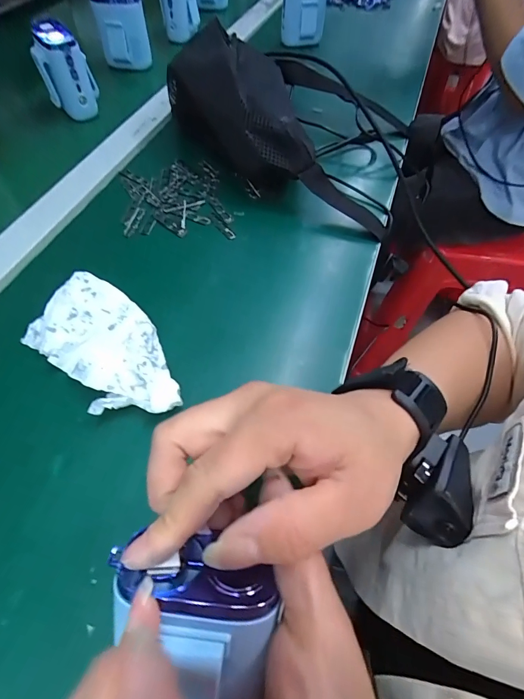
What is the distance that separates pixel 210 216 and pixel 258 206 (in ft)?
0.172

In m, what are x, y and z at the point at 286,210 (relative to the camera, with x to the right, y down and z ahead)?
(0.026, -0.143, 0.381)

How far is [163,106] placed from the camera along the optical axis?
0.477 meters

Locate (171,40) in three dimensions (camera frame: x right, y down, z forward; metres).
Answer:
(-0.151, -0.517, 0.616)

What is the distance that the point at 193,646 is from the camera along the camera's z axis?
133 mm

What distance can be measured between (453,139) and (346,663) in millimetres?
877

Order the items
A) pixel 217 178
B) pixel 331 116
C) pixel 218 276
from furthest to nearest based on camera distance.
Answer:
1. pixel 331 116
2. pixel 217 178
3. pixel 218 276

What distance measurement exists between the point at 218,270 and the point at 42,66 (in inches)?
13.40

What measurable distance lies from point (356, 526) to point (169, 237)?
31.1 centimetres

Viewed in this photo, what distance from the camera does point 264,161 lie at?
358 mm

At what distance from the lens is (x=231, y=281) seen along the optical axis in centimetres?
35.3

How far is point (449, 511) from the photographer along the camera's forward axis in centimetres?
18.7

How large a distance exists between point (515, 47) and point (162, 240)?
0.538 meters

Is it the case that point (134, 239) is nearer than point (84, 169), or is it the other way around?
point (134, 239)

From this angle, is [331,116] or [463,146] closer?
[331,116]

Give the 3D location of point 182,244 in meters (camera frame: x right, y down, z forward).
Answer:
(-0.078, -0.103, 0.361)

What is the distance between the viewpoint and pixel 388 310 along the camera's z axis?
2.971 feet

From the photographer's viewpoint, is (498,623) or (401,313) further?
(401,313)

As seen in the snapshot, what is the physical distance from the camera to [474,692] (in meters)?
0.148

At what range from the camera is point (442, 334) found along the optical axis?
0.960 ft

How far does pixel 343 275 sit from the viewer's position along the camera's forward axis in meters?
0.354

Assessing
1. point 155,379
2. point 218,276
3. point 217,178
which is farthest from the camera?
point 217,178

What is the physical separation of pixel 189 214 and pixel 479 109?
0.634m
